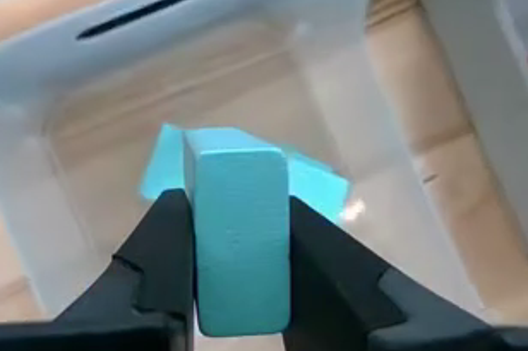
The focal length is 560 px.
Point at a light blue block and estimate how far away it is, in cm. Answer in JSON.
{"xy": [235, 166], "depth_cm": 9.0}
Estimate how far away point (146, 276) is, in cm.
7.2
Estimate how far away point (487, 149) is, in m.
0.26
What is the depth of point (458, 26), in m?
0.25
